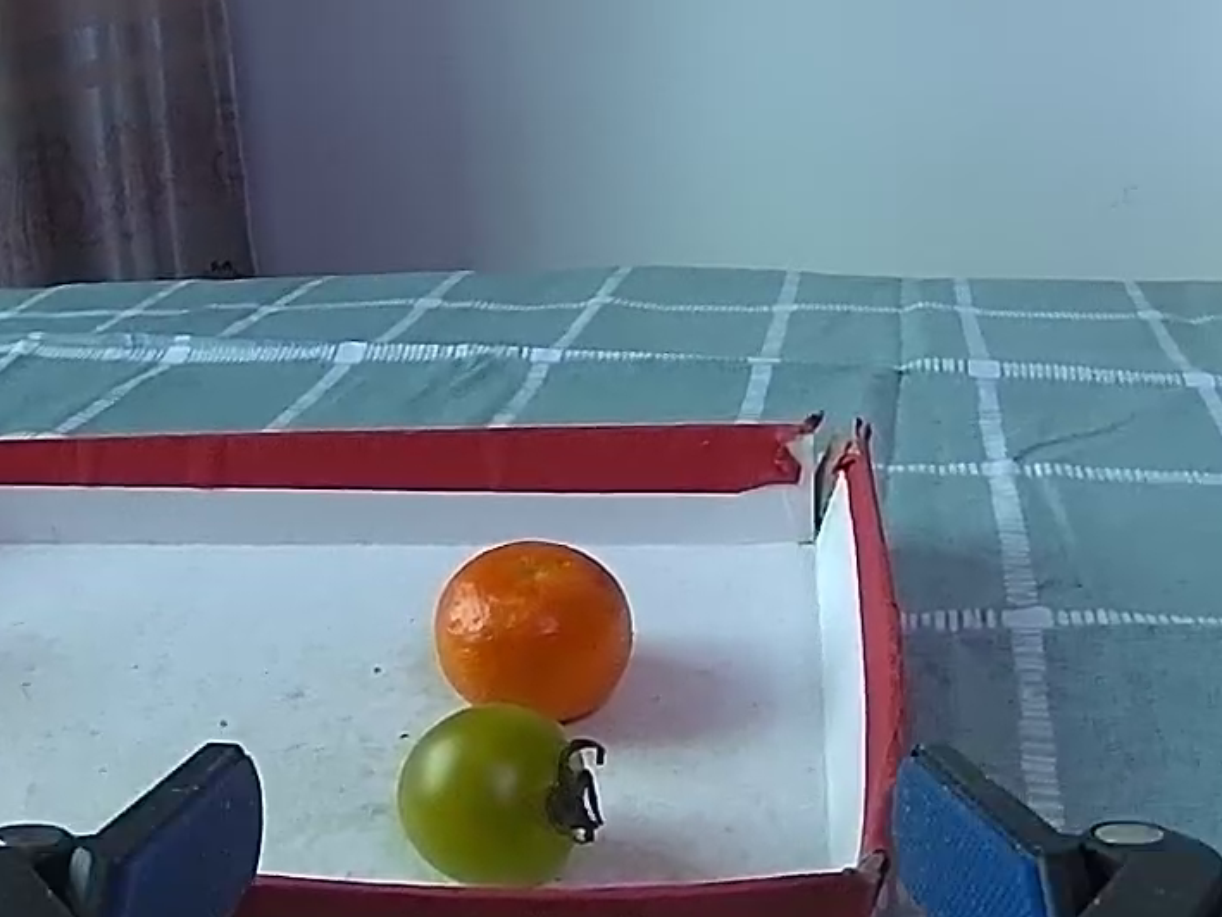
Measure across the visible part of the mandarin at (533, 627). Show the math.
True span ≈ 4.4 cm
Endpoints: (436, 606), (631, 648)
Apparent span = √((631 - 436)² + (648 - 606)²) = 199 px
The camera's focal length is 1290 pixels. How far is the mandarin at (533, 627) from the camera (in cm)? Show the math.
Depth = focal length · true span / apparent span = 1290 · 4.4 / 199 = 28.5 cm
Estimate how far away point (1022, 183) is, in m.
1.053
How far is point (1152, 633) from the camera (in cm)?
30.2
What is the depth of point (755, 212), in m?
1.185
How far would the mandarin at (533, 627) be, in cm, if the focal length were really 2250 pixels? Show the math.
Depth = focal length · true span / apparent span = 2250 · 4.4 / 199 = 49.7 cm
